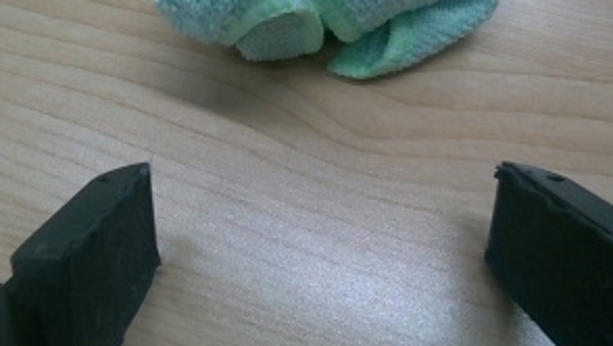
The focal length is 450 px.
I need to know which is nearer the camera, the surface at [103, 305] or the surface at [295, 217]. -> The surface at [103, 305].
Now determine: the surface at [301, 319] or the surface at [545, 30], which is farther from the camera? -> The surface at [545, 30].
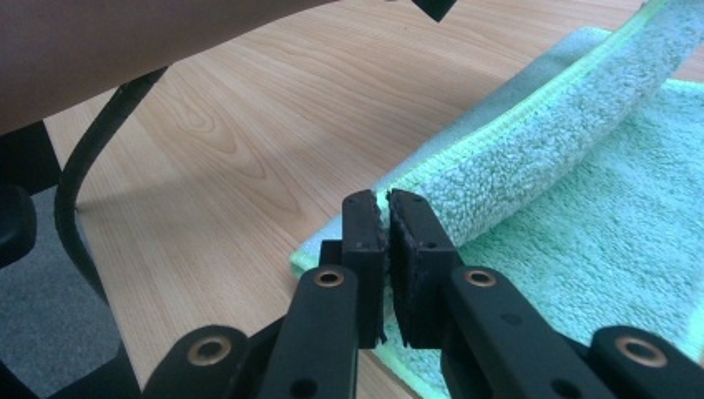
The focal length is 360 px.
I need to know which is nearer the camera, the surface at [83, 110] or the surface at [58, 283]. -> The surface at [83, 110].
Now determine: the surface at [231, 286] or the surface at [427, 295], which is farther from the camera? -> The surface at [231, 286].
